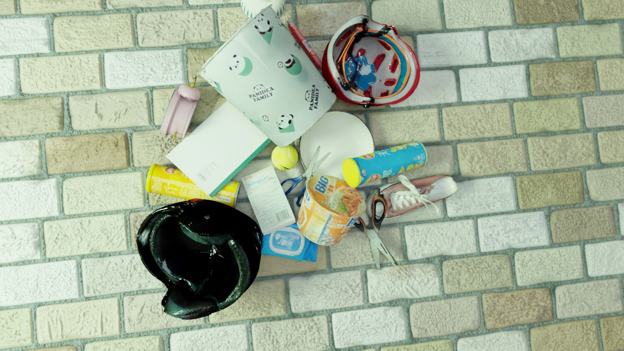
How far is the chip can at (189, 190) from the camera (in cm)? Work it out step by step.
Opposite edges: (146, 177), (237, 195)
Physical size across the view: about 22.3 cm
Apparent size = sqrt((237 - 146)^2 + (195 - 177)^2) = 93 px
Focal length: about 450 px
Depth = focal length * physical size / apparent size = 450 * 22.3 / 93 = 107.9 cm
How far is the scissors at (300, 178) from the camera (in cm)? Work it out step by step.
Opposite edges: (330, 152), (298, 207)
Physical size across the view: about 15.5 cm
Apparent size = sqrt((330 - 298)^2 + (207 - 152)^2) = 64 px
Depth = focal length * physical size / apparent size = 450 * 15.5 / 64 = 109.0 cm
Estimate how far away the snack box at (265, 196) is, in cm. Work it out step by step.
Opposite edges: (257, 171), (281, 228)
Physical size across the view: about 15.1 cm
Apparent size = sqrt((281 - 257)^2 + (228 - 171)^2) = 62 px
Depth = focal length * physical size / apparent size = 450 * 15.1 / 62 = 109.6 cm
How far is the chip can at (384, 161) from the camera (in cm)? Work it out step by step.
Opposite edges: (343, 175), (426, 153)
Physical size across the view: about 21.2 cm
Apparent size = sqrt((426 - 343)^2 + (175 - 153)^2) = 86 px
Depth = focal length * physical size / apparent size = 450 * 21.2 / 86 = 110.9 cm
